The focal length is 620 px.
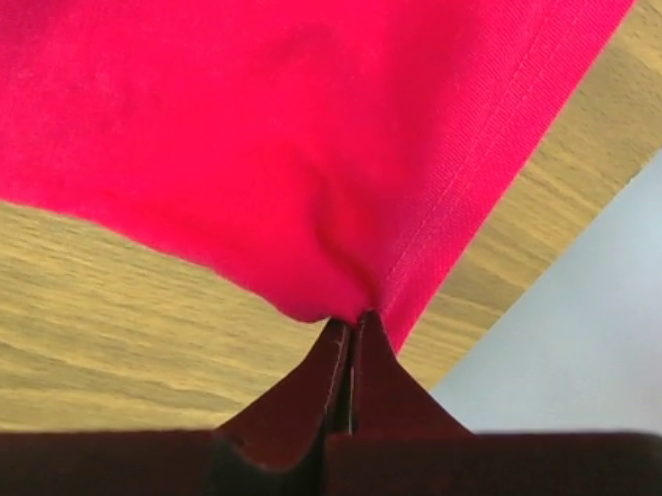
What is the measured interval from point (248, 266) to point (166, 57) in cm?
6.1

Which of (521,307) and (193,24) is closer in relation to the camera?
(193,24)

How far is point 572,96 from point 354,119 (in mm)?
59

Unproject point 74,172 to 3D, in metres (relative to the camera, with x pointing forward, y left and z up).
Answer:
(0.145, 0.058, 0.017)

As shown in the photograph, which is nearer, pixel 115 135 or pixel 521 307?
pixel 115 135

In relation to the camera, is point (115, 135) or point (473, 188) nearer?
point (115, 135)

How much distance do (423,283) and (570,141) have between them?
5.9cm

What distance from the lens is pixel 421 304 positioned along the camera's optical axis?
7.35 inches

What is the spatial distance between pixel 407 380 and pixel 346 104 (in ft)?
0.24

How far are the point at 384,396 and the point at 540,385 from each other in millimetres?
153

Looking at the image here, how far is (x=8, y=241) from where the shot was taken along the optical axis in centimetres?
15.2

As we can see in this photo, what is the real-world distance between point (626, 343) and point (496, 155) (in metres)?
0.09

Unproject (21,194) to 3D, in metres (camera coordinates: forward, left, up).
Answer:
(0.146, 0.071, 0.012)

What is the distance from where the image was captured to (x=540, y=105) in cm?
15.6

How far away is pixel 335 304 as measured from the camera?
170 mm

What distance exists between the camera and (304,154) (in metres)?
0.15

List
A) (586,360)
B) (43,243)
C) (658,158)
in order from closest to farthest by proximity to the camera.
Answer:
(43,243), (658,158), (586,360)

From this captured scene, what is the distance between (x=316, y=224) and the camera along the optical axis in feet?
0.54

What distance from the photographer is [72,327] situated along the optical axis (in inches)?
6.77

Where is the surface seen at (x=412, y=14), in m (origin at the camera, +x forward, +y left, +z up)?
(0.135, -0.018, 0.052)

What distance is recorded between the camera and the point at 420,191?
0.16 m

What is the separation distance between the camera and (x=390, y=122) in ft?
0.50

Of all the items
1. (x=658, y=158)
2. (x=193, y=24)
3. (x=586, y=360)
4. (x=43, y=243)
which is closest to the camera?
(x=193, y=24)
